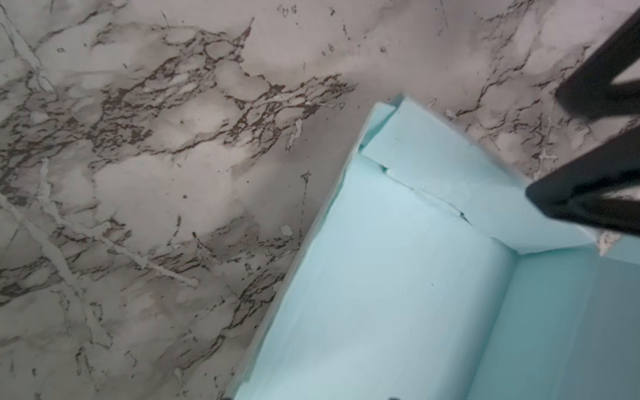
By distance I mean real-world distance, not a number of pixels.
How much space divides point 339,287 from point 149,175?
0.095m

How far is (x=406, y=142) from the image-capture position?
0.493 feet

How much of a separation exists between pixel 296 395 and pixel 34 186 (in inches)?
5.36

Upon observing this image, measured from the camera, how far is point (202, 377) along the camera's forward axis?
0.473 feet

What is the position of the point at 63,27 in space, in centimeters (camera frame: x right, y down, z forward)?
(-11.3, -7.1, 15.7)

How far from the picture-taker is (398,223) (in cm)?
17.1

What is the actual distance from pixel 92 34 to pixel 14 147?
5.7cm

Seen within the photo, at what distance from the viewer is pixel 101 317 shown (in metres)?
0.140

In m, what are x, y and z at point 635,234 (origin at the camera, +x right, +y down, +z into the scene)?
(0.090, 0.009, 0.105)

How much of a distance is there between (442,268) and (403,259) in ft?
0.066

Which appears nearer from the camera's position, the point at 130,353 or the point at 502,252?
the point at 130,353

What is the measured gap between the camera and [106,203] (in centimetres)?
14.8

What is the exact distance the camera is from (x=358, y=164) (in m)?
0.171

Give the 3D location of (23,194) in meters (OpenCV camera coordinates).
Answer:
(-0.121, -0.002, 0.142)

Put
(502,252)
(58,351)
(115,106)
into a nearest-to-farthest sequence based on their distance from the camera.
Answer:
(58,351), (115,106), (502,252)

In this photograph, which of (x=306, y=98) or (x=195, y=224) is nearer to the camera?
(x=195, y=224)

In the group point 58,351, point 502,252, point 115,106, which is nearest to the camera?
point 58,351

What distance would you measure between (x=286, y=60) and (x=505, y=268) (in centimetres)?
14.4

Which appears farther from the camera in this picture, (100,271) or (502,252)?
(502,252)

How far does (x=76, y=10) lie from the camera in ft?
0.525

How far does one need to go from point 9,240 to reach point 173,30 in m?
0.109

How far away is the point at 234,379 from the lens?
5.75 inches

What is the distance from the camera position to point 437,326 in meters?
0.168
